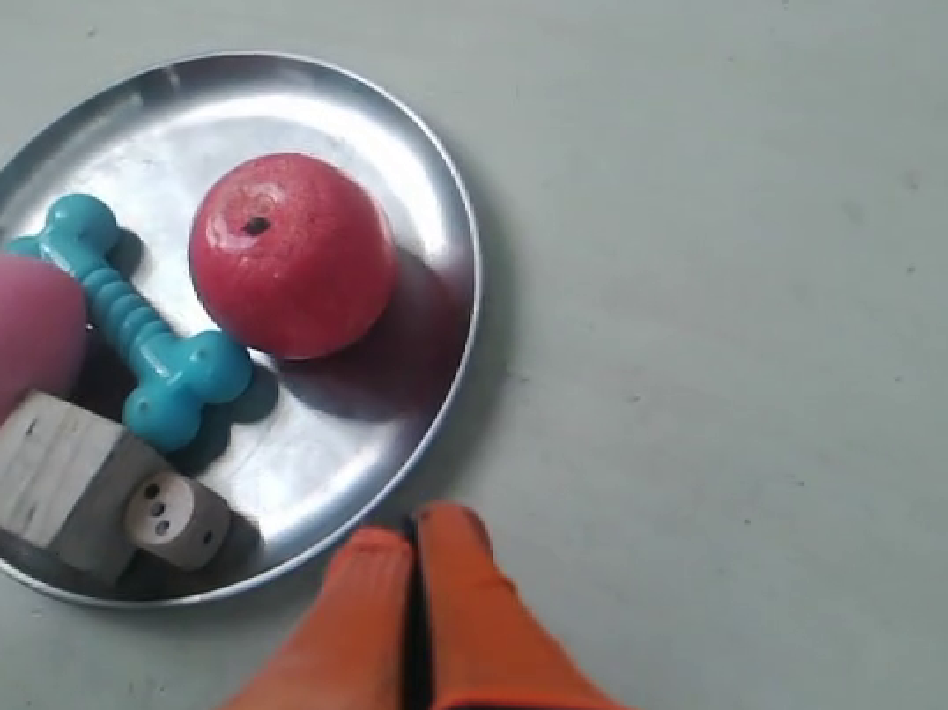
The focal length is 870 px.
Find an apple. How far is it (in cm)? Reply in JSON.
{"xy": [291, 249], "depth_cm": 31.8}
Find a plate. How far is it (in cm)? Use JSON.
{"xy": [323, 437], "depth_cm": 36.3}
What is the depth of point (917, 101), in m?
0.367
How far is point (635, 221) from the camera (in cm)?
37.4
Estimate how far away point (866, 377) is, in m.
0.327
